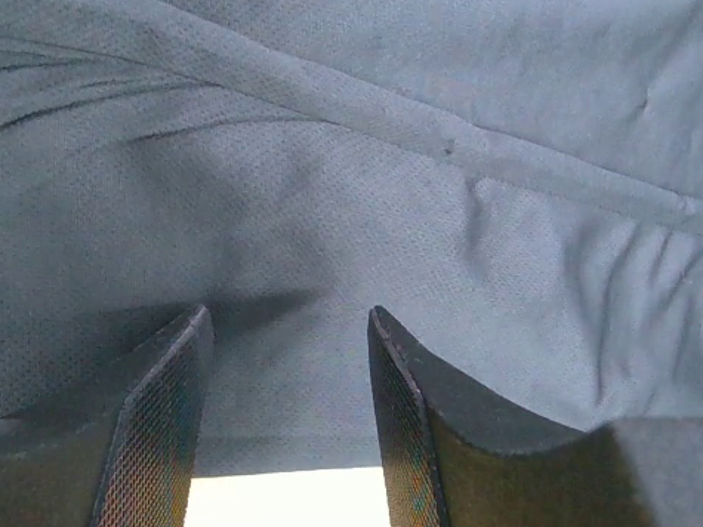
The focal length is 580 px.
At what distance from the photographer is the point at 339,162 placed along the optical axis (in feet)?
0.51

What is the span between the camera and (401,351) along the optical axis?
11.0 cm

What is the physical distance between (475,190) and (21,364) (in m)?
0.14

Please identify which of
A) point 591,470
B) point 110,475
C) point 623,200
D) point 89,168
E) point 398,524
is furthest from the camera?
point 623,200

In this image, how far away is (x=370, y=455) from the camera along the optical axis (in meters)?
0.19

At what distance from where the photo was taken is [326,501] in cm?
18.9

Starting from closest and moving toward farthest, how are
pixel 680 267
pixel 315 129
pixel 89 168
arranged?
pixel 89 168 < pixel 315 129 < pixel 680 267

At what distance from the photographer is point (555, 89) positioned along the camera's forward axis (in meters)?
0.18

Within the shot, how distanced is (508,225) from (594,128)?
1.77 inches

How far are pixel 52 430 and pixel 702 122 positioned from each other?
240mm

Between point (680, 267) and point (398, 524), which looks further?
point (680, 267)

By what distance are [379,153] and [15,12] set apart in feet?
0.31

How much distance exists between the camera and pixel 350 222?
163 mm

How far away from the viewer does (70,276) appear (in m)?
0.13

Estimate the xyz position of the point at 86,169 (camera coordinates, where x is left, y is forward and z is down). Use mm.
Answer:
(60, 126, -21)

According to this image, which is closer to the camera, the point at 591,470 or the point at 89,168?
the point at 591,470

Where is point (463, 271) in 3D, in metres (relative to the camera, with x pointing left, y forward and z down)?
(-0.036, 0.189, 0.002)

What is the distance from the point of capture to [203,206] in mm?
141

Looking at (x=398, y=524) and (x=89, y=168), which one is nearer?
(x=398, y=524)

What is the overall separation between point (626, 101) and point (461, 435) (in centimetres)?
17.2

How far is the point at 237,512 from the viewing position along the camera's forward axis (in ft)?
0.57

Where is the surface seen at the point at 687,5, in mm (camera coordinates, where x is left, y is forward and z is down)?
(-115, 202, -88)

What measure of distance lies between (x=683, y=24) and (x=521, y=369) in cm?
13.2
